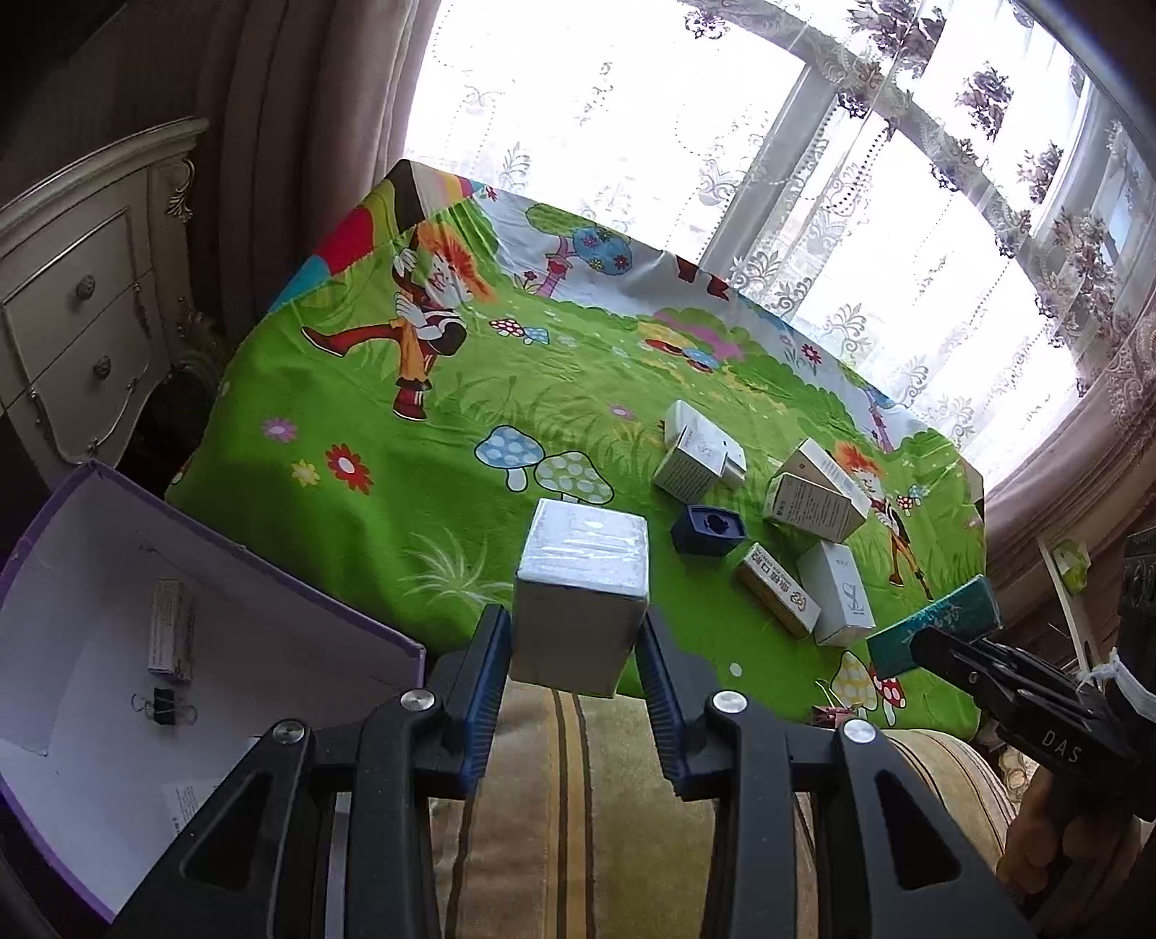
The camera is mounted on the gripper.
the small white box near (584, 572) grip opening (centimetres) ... 3
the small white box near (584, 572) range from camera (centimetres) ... 11
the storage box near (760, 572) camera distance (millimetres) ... 304
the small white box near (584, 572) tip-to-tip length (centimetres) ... 5
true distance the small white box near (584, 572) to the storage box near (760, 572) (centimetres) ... 24
